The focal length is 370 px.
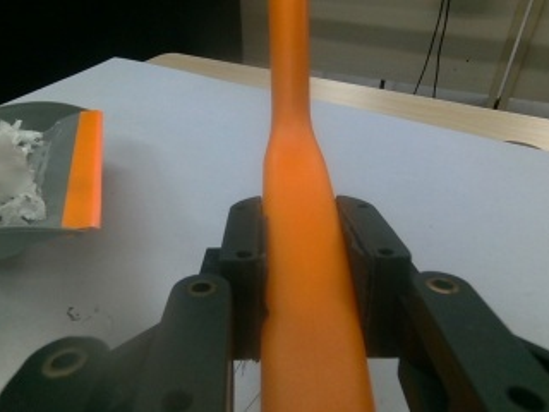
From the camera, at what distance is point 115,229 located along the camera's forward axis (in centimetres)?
26.3

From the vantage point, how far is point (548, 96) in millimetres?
1192

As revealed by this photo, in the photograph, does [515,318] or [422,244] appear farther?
[422,244]

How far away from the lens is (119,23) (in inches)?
38.22

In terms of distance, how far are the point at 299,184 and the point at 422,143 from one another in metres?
0.24

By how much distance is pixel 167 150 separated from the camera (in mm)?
344

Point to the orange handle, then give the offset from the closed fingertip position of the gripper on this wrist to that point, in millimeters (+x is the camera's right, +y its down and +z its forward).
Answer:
(301, 213), offset (1, -4, -10)

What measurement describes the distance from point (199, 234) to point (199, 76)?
29.5 cm

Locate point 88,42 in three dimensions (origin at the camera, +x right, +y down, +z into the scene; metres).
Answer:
(-0.477, -0.420, 0.936)

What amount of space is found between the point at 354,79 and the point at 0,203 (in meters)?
1.47

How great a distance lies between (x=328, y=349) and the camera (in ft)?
0.24

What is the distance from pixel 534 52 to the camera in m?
1.15

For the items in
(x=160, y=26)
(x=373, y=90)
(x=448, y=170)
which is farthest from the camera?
(x=160, y=26)

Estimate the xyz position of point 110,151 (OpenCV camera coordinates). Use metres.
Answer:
(-0.155, -0.051, 0.348)

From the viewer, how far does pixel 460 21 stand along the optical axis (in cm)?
119.6

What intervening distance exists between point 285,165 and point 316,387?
0.08 m

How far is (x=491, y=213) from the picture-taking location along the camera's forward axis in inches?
9.87

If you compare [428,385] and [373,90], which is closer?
[428,385]
